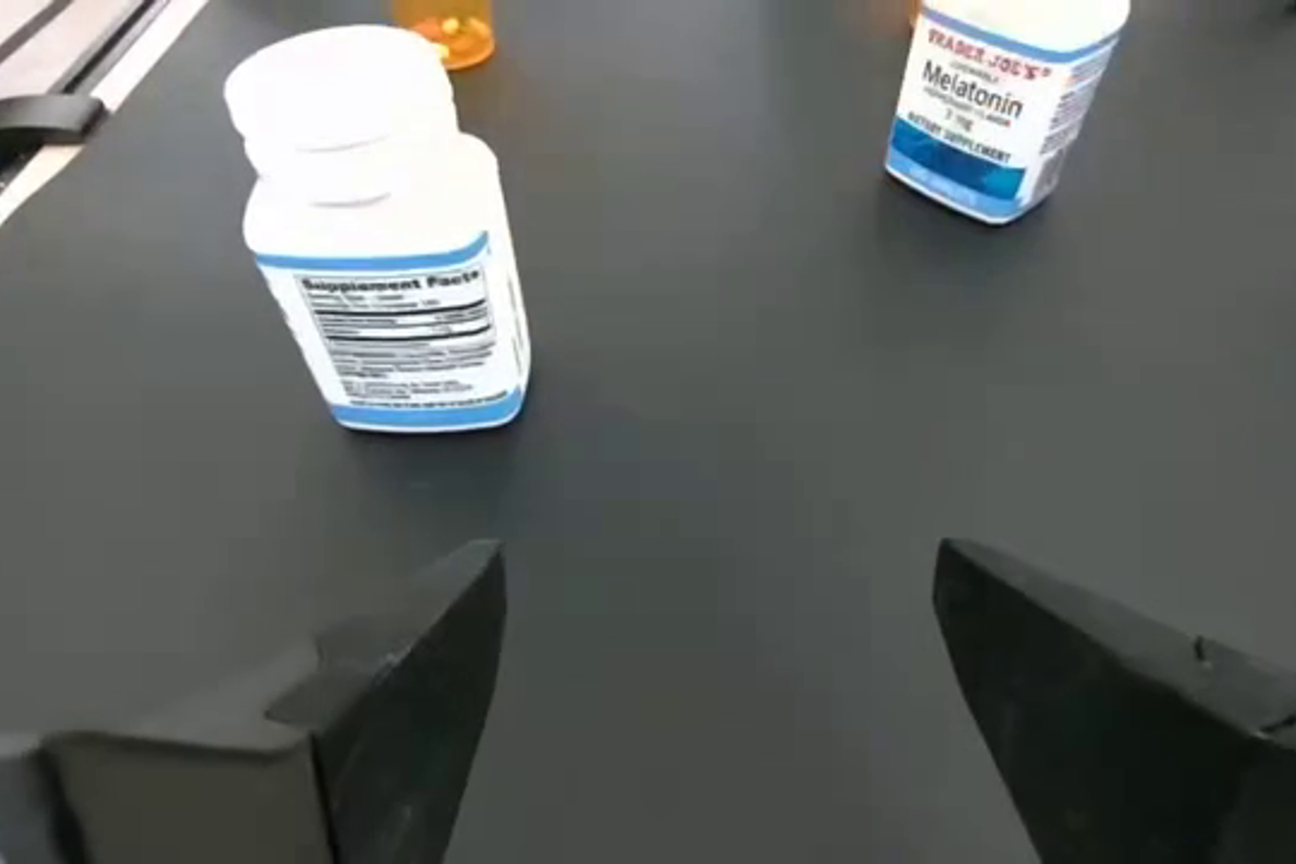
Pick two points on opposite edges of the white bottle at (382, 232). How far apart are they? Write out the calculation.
Physical size: about 5.0 cm
Endpoints: (256, 256), (506, 210)
Size in the image = sqrt((506 - 256)^2 + (256 - 210)^2) = 254 px
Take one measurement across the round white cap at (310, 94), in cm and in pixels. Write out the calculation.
Physical size: about 3.8 cm
Endpoints: (232, 114), (437, 62)
Size in the image = sqrt((437 - 232)^2 + (114 - 62)^2) = 211 px
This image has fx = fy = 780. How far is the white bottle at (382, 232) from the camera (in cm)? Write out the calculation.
Depth = focal length * physical size / size in the image = 780 * 5.0 / 254 = 15.4 cm
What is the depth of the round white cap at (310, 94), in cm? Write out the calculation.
Depth = focal length * physical size / size in the image = 780 * 3.8 / 211 = 14.0 cm
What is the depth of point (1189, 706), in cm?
6.2
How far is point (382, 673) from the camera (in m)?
0.067
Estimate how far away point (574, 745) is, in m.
0.148
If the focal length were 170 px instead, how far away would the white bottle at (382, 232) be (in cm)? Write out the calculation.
Depth = focal length * physical size / size in the image = 170 * 5.0 / 254 = 3.3 cm
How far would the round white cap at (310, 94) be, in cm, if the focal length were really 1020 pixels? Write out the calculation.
Depth = focal length * physical size / size in the image = 1020 * 3.8 / 211 = 18.4 cm
